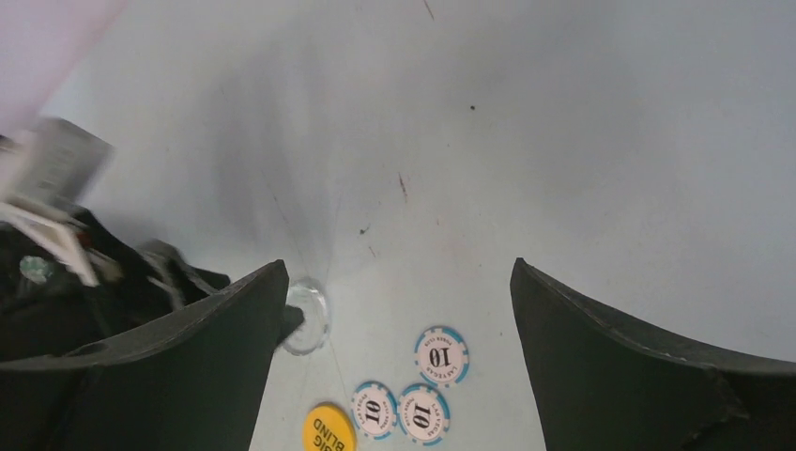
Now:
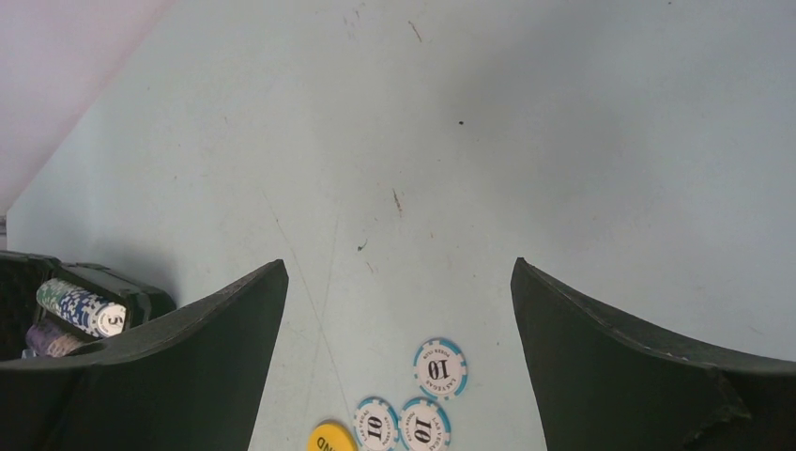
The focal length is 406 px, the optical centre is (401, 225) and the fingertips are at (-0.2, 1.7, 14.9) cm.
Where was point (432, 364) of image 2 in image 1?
[434, 351]
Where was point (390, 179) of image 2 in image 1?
[395, 162]
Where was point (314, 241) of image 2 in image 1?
[315, 222]
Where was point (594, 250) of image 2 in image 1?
[603, 245]
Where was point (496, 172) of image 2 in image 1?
[505, 160]
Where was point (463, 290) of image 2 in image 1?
[468, 279]
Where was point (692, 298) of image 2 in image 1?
[699, 297]
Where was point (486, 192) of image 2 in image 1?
[495, 180]
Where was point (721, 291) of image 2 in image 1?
[729, 292]
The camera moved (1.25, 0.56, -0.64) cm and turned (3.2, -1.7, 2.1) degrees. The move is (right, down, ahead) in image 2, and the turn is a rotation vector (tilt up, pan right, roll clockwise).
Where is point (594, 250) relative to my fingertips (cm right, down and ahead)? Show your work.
Match in image 1: (603, 245)
Lens distortion: small
Corrected for the turn = (603, 245) rotated by (-3.2, 1.7, -2.1) degrees = (620, 261)
Shift in x = 620 - 594 = 26 px
Pixels from centre = 620 - 401 = 219 px
Depth = (focal length · move right - pixels from centre · move ahead) / shift = (406 · 1.25 - 219 · (-0.64)) / 26 = (507.5 - (-140.16)) / 26 = 647.66 / 26 = 24.9 cm
Right of the camera = (x - centre x) · depth / focal length = (594 - 401) · 24.9 / 406 = 11.8 cm
Down from the camera = (y - centre y) · depth / focal length = (250 - 225) · 24.9 / 406 = 1.5 cm
From the fingertips = (right, down, depth) - fingertips = (11.8, 1.5, 24.9) - (-0.2, 1.7, 14.9) = (12.0, -0.2, 10.0) cm
If I closed now, would that point be between the fingertips? no
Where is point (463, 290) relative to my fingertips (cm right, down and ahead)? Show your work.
Match in image 1: (468, 279)
Lens distortion: small
Corrected for the turn = (468, 279) rotated by (-3.2, 1.7, -2.1) degrees = (483, 300)
Shift in x = 483 - 463 = 20 px
Pixels from centre = 483 - 401 = 82 px
Depth = (focal length · move right - pixels from centre · move ahead) / shift = (406 · 1.25 - 82 · (-0.64)) / 20 = (507.5 - (-52.48)) / 20 = 559.98 / 20 = 28.0 cm
Right of the camera = (x - centre x) · depth / focal length = (463 - 401) · 28.0 / 406 = 4.3 cm
Down from the camera = (y - centre y) · depth / focal length = (290 - 225) · 28.0 / 406 = 4.5 cm
From the fingertips = (right, down, depth) - fingertips = (4.3, 4.5, 28.0) - (-0.2, 1.7, 14.9) = (4.5, 2.8, 13.1) cm
If I closed now, would that point be between the fingertips? no
